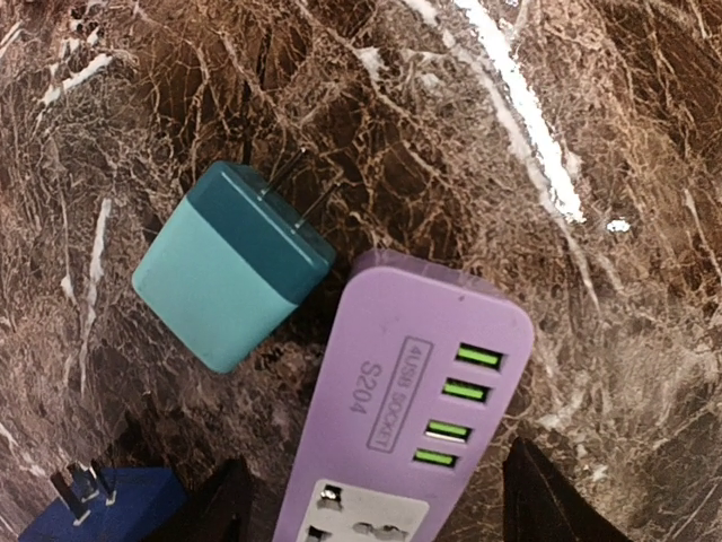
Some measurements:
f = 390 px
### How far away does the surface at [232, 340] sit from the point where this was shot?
Roughly 9.6cm.

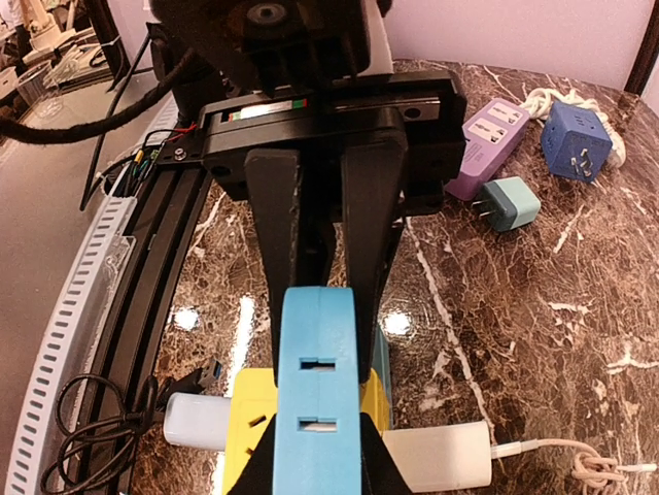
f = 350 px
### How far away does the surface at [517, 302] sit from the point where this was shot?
Roughly 23.9cm.

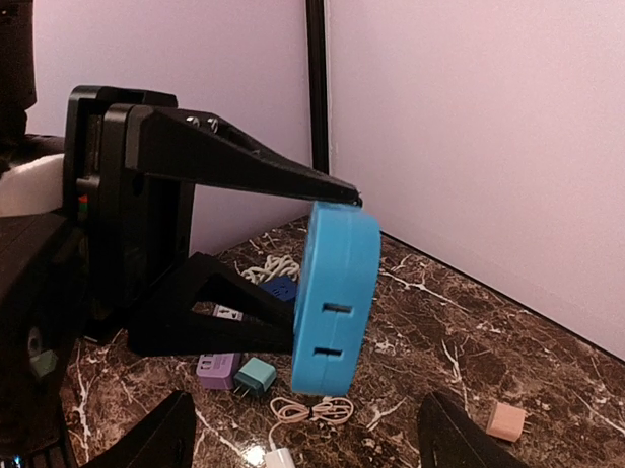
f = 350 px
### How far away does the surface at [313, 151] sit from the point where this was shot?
Roughly 86.7cm.

